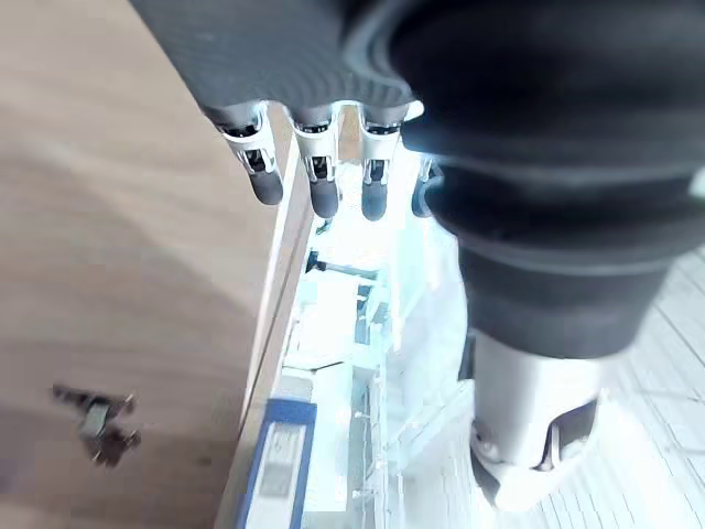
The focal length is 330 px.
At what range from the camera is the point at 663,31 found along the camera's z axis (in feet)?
0.114

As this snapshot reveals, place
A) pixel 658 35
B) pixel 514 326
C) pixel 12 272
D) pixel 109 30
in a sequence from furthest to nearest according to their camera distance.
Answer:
1. pixel 12 272
2. pixel 109 30
3. pixel 514 326
4. pixel 658 35

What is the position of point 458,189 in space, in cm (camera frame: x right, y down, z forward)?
(1.9, -1.7, 6.6)

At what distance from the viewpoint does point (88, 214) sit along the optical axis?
0.173 meters

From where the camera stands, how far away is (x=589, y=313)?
0.248ft

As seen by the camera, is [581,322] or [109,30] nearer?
[581,322]

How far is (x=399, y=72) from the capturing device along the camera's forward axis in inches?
2.33

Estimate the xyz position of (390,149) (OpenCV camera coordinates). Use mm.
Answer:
(11, -51, 137)

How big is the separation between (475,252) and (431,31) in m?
0.039

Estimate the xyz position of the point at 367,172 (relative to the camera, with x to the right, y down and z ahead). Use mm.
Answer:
(2, -45, 148)

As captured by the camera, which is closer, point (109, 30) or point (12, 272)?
point (109, 30)

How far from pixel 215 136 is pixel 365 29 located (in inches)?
4.85

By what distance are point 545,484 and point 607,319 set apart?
0.139 metres

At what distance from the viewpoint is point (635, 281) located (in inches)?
2.59

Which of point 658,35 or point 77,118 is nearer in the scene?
point 658,35

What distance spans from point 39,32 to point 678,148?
0.689ft

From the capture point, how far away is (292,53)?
64 mm

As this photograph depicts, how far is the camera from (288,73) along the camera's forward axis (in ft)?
0.229

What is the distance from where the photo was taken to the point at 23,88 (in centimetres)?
14.2

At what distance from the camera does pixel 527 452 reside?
0.144m

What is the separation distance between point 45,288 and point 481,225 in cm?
25.0

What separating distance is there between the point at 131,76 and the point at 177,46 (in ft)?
0.345

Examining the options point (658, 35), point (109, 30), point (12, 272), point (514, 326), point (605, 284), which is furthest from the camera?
point (12, 272)
